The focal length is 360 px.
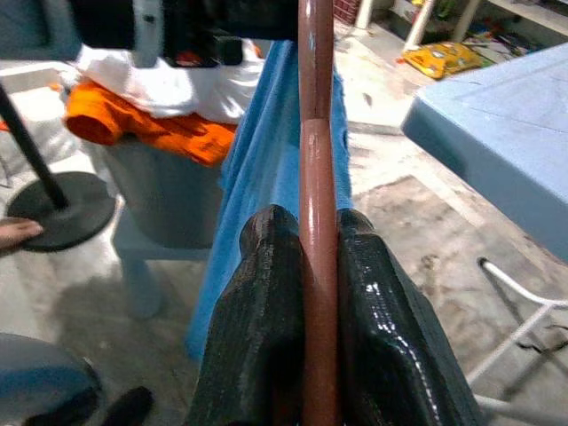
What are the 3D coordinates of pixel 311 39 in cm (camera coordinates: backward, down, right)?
(-9.9, -4.7, 0.8)

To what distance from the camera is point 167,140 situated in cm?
46.5

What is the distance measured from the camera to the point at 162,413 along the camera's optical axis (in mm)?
803

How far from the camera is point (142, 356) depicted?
0.869 metres

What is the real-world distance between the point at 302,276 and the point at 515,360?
1101 mm

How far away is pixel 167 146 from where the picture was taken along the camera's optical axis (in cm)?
46.7

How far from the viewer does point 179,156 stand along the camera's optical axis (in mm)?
515

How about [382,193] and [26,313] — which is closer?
[26,313]

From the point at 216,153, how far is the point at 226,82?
0.328 ft

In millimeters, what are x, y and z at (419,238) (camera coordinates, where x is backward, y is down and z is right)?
(-1144, 90, 437)

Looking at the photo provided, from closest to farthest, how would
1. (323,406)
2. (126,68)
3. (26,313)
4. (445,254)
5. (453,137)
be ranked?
(323,406)
(453,137)
(126,68)
(26,313)
(445,254)

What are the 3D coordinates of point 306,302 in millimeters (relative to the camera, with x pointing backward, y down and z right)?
(-68, 18, 5)

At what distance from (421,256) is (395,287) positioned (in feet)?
3.679

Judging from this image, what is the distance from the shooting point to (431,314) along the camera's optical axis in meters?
0.063

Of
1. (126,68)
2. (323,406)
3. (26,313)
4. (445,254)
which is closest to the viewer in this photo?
(323,406)

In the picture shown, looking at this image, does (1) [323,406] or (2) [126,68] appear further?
(2) [126,68]

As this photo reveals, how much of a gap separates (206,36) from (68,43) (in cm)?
6.4

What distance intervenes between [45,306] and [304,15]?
3.473 ft

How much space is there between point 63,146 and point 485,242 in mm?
1489

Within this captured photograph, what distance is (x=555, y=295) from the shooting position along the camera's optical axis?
1.048 metres

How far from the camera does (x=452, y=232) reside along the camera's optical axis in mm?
1169

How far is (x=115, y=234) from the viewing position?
76.4 centimetres
